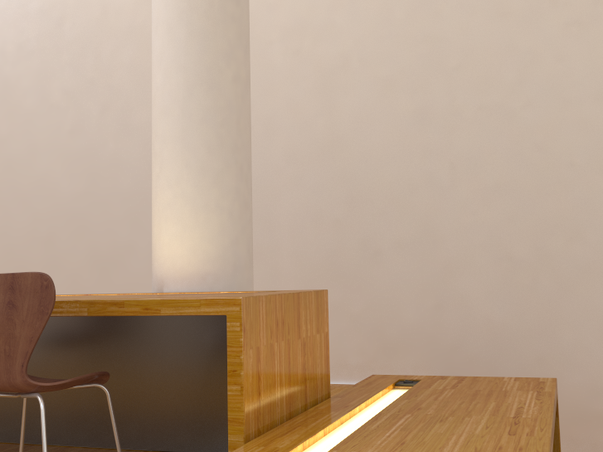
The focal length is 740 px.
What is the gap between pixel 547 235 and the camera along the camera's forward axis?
13.7 feet

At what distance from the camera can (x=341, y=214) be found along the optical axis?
181 inches

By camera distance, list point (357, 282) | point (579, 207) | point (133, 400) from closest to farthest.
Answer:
point (133, 400) < point (579, 207) < point (357, 282)

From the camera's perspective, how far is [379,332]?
4.46 metres

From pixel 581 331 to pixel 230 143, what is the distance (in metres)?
2.31

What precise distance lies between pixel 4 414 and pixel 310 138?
2416mm

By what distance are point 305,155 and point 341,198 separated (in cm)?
37

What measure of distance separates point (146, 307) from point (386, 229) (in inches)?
101

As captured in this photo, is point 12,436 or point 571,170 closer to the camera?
point 12,436

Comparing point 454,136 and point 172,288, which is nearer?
point 172,288

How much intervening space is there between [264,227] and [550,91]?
6.37ft

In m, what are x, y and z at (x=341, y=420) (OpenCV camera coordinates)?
(0.12, 0.59, 2.26)

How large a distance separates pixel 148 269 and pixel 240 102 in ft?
7.31

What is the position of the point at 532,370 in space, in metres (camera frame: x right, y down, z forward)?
(1.31, 0.81, 4.15)

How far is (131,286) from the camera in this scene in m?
5.07

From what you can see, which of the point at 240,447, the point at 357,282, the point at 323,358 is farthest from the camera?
the point at 357,282

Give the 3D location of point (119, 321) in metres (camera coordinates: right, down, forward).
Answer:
(-0.73, 0.38, 2.99)

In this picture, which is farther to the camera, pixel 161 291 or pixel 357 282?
pixel 357 282

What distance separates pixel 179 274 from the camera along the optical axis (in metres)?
2.98

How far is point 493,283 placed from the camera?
4247 mm

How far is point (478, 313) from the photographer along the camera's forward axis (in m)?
4.27

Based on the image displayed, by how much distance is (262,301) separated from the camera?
7.05 feet

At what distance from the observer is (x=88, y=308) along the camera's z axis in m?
2.19
